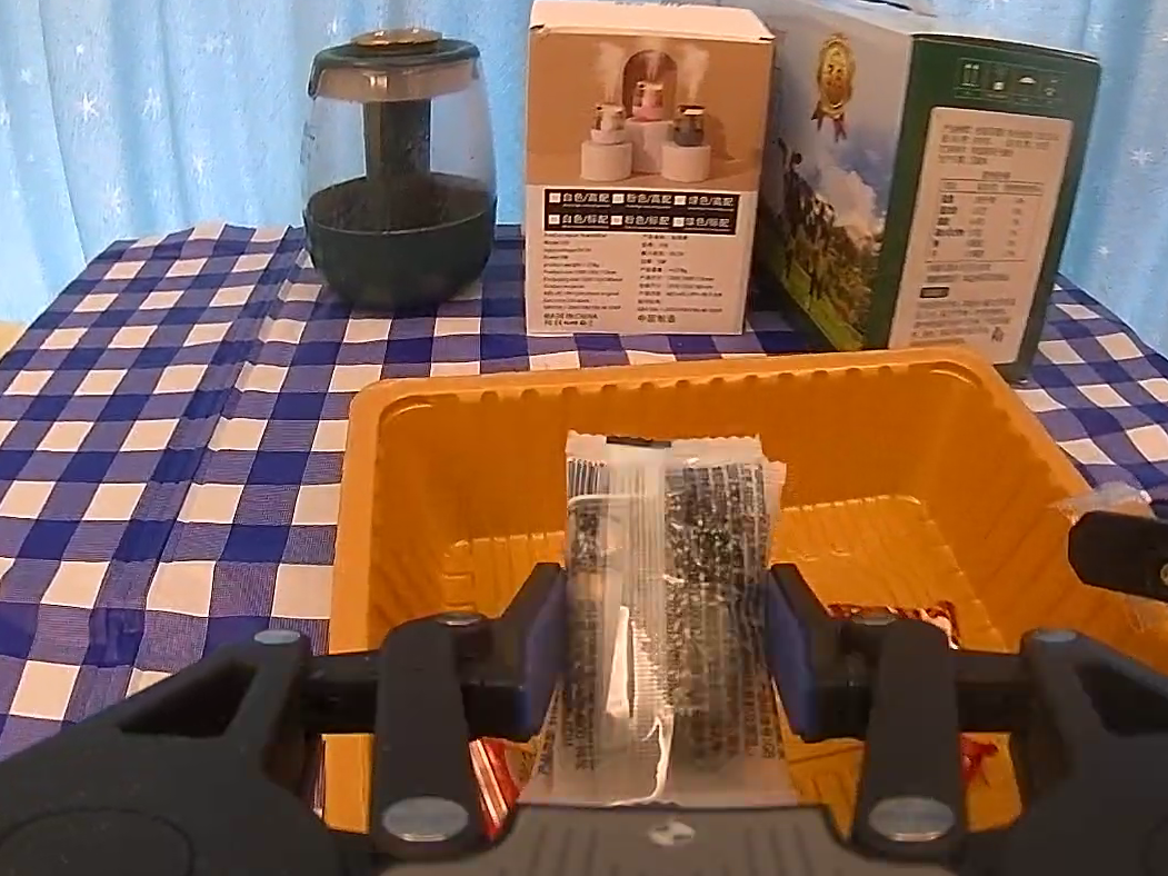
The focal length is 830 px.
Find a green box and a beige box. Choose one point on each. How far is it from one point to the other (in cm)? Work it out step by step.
Green box: pixel (922, 146), depth ≈ 38.2 cm
Beige box: pixel (645, 100), depth ≈ 43.1 cm
Offset in the image plane ≈ 14.2 cm
Depth offset = 43.1 - 38.2 = 4.9 cm
Distance = sqrt(offset in the image plane^2 + depth offset^2) = sqrt(14.2^2 + 4.9^2) = 15.0 cm
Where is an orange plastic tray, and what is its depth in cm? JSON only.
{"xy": [922, 491], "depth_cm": 37.4}
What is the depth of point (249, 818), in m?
0.055
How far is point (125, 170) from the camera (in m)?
0.777
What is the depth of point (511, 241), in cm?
59.5
